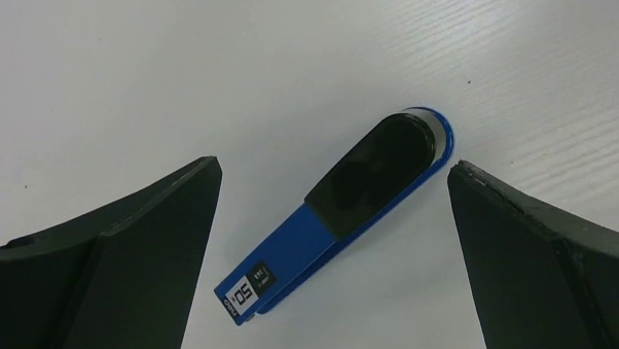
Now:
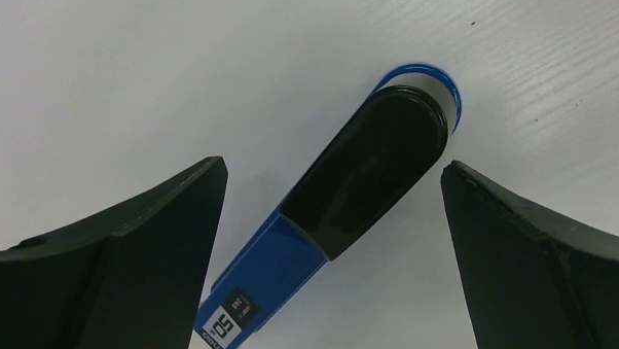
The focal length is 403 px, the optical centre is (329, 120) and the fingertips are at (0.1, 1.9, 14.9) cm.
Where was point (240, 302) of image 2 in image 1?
[261, 273]
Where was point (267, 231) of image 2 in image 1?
[291, 215]
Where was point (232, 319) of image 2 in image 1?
[252, 288]
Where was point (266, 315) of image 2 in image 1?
[282, 285]
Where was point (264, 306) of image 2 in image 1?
[281, 277]
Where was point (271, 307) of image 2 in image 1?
[287, 278]
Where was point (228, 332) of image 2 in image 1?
[247, 299]
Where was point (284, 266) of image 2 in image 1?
[302, 244]
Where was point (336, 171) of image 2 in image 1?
[351, 171]
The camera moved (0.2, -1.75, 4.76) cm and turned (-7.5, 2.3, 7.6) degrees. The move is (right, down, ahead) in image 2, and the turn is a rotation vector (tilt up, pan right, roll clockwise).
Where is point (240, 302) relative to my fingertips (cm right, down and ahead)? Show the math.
Match in image 1: (261, 273)
Lens distortion: small
Without the rotation = (261, 273) rotated by (7.5, -2.3, -7.6) degrees = (264, 224)
Shift in y = 224 - 302 = -78 px
Pixels from centre = 224 - 120 = 104 px
Depth = (focal length * move down - pixels from centre * move ahead) / shift = (403 * (-1.75) - 104 * 4.76) / (-78) = (-705.25 - 495.04) / (-78) = -1200.29 / (-78) = 15.4 cm
Right of the camera = (x - centre x) * depth / focal length = (240 - 329) * 15.4 / 403 = -3.4 cm
Down from the camera = (y - centre y) * depth / focal length = (302 - 120) * 15.4 / 403 = 7.0 cm
From the fingertips = (right, down, depth) - fingertips = (-3.4, 7.0, 15.4) - (0.1, 1.9, 14.9) = (-3.5, 5.1, 0.5) cm
Between the fingers? no
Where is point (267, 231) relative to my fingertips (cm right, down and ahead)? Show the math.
Match in image 1: (291, 215)
Lens distortion: small
Without the rotation = (291, 215) rotated by (7.5, -2.3, -7.6) degrees = (285, 166)
Shift in y = 166 - 231 = -65 px
Pixels from centre = 166 - 120 = 46 px
Depth = (focal length * move down - pixels from centre * move ahead) / shift = (403 * (-1.75) - 46 * 4.76) / (-65) = (-705.25 - 218.96) / (-65) = -924.21 / (-65) = 14.2 cm
Right of the camera = (x - centre x) * depth / focal length = (267 - 329) * 14.2 / 403 = -2.2 cm
Down from the camera = (y - centre y) * depth / focal length = (231 - 120) * 14.2 / 403 = 3.9 cm
From the fingertips = (right, down, depth) - fingertips = (-2.2, 3.9, 14.2) - (0.1, 1.9, 14.9) = (-2.3, 2.0, -0.7) cm
Between the fingers? maybe
